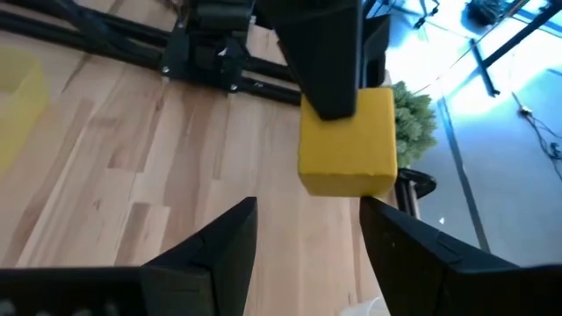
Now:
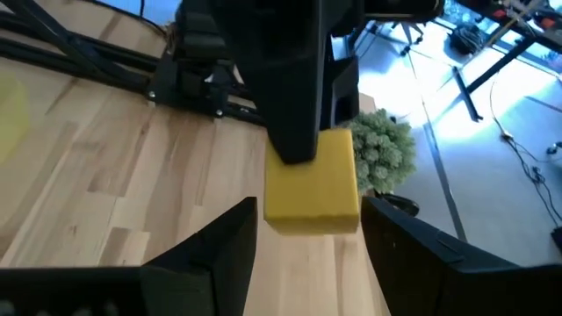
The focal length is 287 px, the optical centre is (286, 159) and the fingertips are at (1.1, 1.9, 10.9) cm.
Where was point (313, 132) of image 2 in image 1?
[354, 87]
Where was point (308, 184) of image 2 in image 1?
[346, 141]
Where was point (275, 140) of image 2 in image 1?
[312, 97]
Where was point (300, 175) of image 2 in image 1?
[338, 131]
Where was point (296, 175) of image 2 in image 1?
[334, 131]
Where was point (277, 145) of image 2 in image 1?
[314, 101]
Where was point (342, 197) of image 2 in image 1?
[379, 157]
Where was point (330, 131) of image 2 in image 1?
[368, 89]
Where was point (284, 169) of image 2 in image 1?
[322, 125]
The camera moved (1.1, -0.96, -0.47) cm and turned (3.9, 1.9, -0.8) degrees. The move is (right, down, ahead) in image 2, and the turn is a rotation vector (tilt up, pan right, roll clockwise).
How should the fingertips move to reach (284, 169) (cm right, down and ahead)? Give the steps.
Same point in image 1: (322, 125)
Lens distortion: small
Without the rotation = (322, 125) rotated by (-3.9, -1.9, 0.8) degrees = (313, 145)
Parallax in x = 313 - 284 = 29 px
Pixels from centre = 313 - 286 = 27 px
Depth = (focal length × move right - pixels from centre × move ahead) / parallax = (287 × 1.1 - 27 × (-0.47)) / 29 = (315.7 - (-12.69)) / 29 = 328.39 / 29 = 11.3 cm
Right of the camera = (x - centre x) × depth / focal length = (284 - 286) × 11.3 / 287 = -0.1 cm
Down from the camera = (y - centre y) × depth / focal length = (169 - 159) × 11.3 / 287 = 0.4 cm
Offset = (right, down, depth) - fingertips = (-0.1, 0.4, 11.3) - (1.1, 1.9, 10.9) = (-1.2, -1.5, 0.4) cm
Between the fingers? maybe
